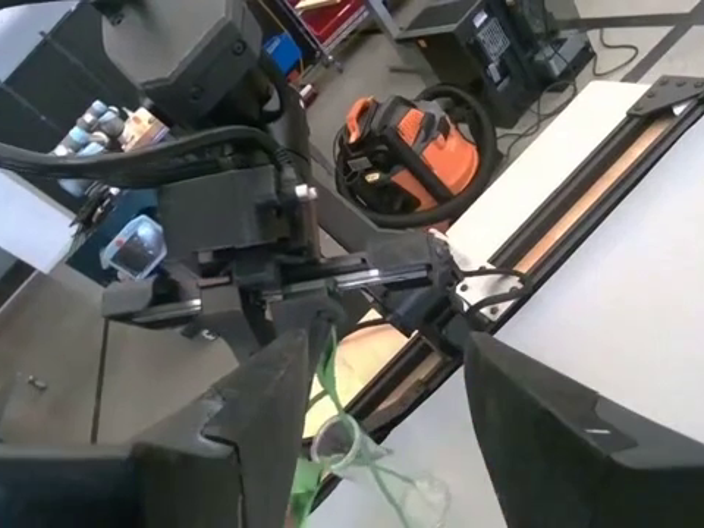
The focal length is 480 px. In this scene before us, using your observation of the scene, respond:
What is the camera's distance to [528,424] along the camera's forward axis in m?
0.077

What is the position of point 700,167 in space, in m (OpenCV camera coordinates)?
(0.339, -0.094, 0.464)

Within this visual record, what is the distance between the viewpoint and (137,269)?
7.682 ft

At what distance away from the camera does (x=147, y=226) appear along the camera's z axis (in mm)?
2278

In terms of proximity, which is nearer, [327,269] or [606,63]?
[327,269]

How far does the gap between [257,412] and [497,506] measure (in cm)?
40.7

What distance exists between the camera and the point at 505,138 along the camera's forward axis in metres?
2.105

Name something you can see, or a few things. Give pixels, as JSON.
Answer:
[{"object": "green leaf", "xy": [327, 374]}]

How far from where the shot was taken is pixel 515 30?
1958 millimetres

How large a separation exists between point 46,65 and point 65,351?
231.4 centimetres

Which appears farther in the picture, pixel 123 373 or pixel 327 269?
pixel 123 373

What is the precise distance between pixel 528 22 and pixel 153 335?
2820 millimetres

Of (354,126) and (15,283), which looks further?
(15,283)

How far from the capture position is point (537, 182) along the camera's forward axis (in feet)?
1.960

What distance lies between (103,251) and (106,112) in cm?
104.5

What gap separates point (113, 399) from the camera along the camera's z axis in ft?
9.838

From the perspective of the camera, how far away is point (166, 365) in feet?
9.237

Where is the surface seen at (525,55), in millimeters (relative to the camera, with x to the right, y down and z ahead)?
(735, -886, 2019)
